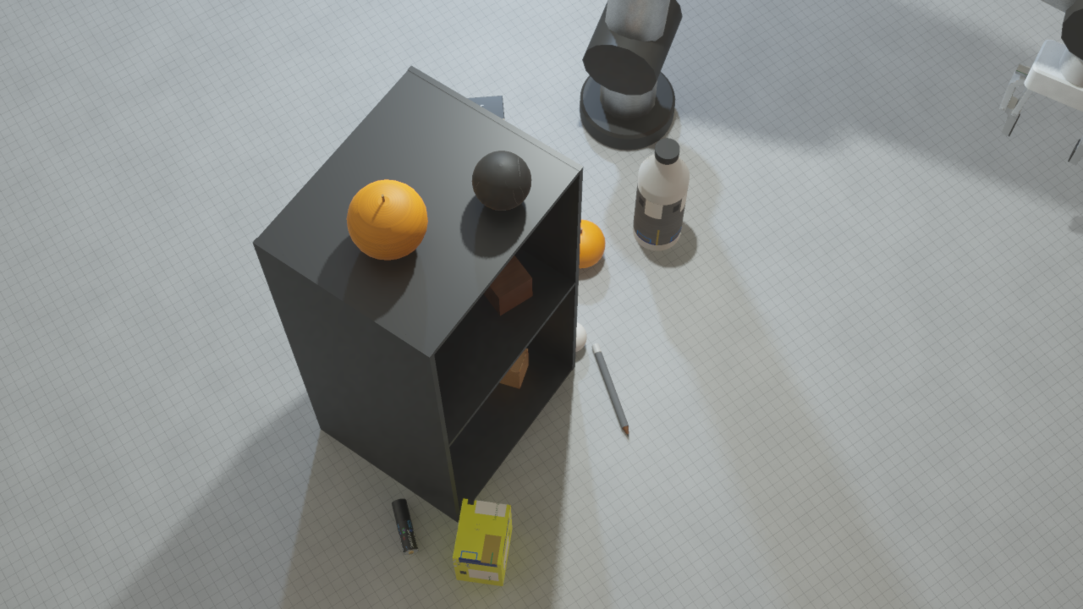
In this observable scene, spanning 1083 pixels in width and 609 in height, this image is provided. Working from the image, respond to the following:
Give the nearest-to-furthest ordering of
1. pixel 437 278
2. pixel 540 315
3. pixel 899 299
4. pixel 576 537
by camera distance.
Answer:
pixel 437 278, pixel 540 315, pixel 576 537, pixel 899 299

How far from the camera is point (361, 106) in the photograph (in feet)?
6.730

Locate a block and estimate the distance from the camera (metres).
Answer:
(509,287), 1.605 metres

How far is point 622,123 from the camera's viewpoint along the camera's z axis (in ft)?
6.549

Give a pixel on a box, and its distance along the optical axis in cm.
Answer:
(482, 542), 168.1 cm

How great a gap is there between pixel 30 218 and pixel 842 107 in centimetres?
110.5

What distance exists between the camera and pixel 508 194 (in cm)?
138.7

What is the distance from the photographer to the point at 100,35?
2.108 metres

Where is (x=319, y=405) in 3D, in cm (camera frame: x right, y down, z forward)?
(-26.1, 11.9, 174.7)

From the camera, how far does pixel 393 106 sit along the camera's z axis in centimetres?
148.2

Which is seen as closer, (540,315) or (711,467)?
(540,315)

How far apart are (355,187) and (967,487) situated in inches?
33.54

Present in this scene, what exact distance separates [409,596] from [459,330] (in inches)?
13.37

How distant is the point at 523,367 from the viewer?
1830 millimetres

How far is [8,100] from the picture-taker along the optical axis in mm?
2058

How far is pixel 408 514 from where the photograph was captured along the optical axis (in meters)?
1.772

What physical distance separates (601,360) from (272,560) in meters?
0.470

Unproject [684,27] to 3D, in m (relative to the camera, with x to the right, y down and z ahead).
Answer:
(0.202, -0.393, 2.110)

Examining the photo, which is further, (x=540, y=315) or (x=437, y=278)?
(x=540, y=315)
